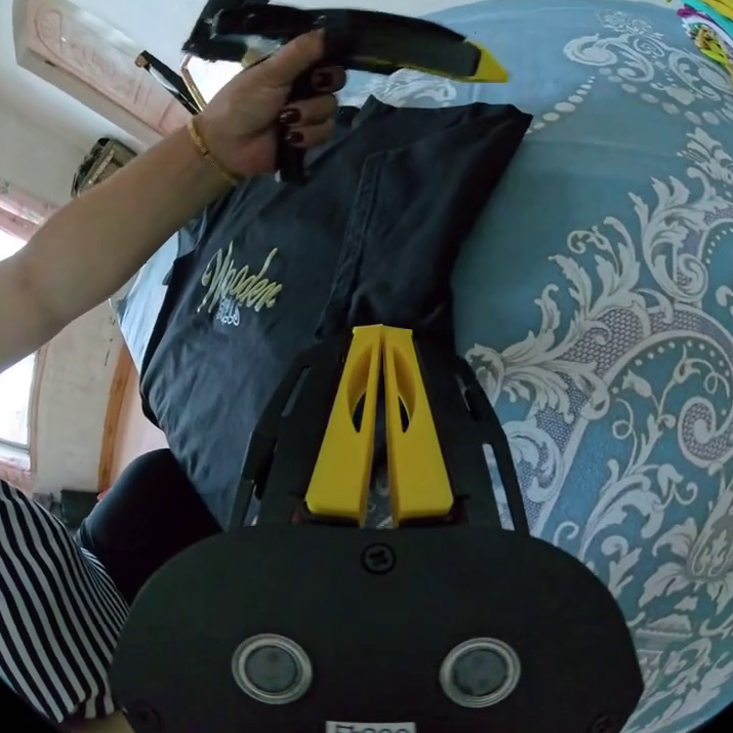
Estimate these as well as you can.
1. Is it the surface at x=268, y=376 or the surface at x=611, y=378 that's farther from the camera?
surface at x=268, y=376
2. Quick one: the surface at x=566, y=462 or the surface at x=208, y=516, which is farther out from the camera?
surface at x=208, y=516
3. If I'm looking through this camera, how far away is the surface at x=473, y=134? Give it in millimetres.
188
